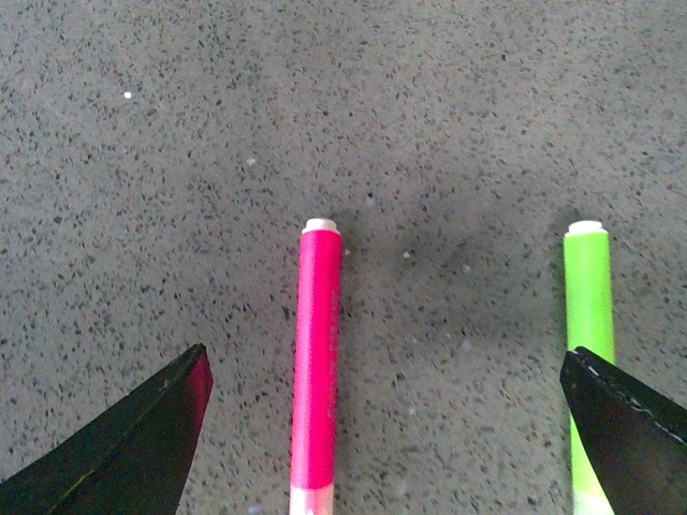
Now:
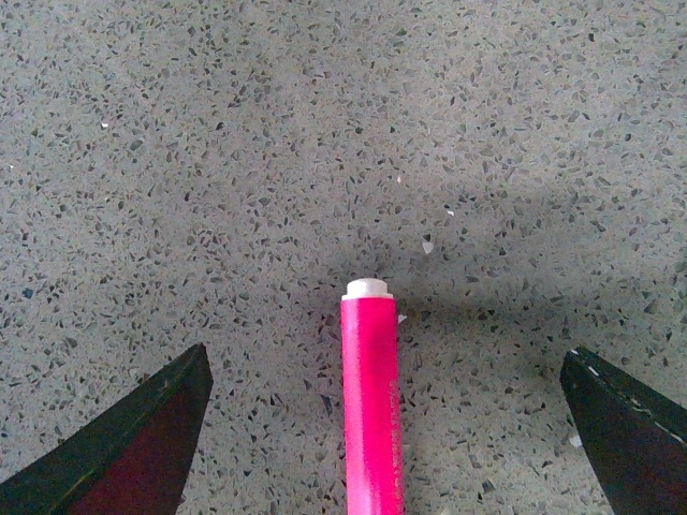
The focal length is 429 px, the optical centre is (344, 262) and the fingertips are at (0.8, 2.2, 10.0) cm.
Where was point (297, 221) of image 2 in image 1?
[273, 177]
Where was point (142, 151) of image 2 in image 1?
[156, 117]
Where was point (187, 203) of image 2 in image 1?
[189, 158]
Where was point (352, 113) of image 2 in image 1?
[321, 100]
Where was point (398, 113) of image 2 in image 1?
[356, 102]
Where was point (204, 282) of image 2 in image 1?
[198, 218]
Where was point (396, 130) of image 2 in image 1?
[353, 114]
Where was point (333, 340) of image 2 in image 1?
[293, 266]
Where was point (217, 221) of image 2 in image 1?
[212, 174]
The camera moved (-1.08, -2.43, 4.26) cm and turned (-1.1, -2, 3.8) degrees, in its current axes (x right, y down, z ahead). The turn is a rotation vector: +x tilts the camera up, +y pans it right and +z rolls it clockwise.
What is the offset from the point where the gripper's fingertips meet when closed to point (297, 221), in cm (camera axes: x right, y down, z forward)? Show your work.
Match in image 1: (273, 177)
Lens distortion: small
Corrected for the turn = (273, 177) rotated by (1.1, 2, -3.8) degrees = (282, 173)
Shift in y = 173 − 221 = -48 px
Pixels from centre = 173 − 262 = -89 px
Depth = (focal length × move down − pixels from centre × move ahead) / shift = (429 × (-2.43) − (-89) × 4.26) / (-48) = (-1042.47 − (-379.14)) / (-48) = -663.33 / (-48) = 13.8 cm
Right of the camera = (x − centre x) × depth / focal length = (297 − 344) × 13.8 / 429 = -1.5 cm
Down from the camera = (y − centre y) × depth / focal length = (221 − 262) × 13.8 / 429 = -1.3 cm
From the fingertips = (right, down, depth) − fingertips = (-1.5, -1.3, 13.8) − (0.8, 2.2, 10.0) = (-2.3, -3.5, 3.8) cm
Between the fingers? no
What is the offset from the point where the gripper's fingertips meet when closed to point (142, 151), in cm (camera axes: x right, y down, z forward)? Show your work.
Match in image 1: (156, 117)
Lens distortion: small
Corrected for the turn = (156, 117) rotated by (1.1, 2, -3.8) degrees = (163, 122)
Shift in y = 122 − 151 = -29 px
Pixels from centre = 122 − 262 = -140 px
Depth = (focal length × move down − pixels from centre × move ahead) / shift = (429 × (-2.43) − (-140) × 4.26) / (-29) = (-1042.47 − (-596.4)) / (-29) = -446.07 / (-29) = 15.4 cm
Right of the camera = (x − centre x) × depth / focal length = (142 − 344) × 15.4 / 429 = -7.3 cm
Down from the camera = (y − centre y) × depth / focal length = (151 − 262) × 15.4 / 429 = -4.0 cm
From the fingertips = (right, down, depth) − fingertips = (-7.3, -4.0, 15.4) − (0.8, 2.2, 10.0) = (-8.1, -6.2, 5.4) cm
Between the fingers? no
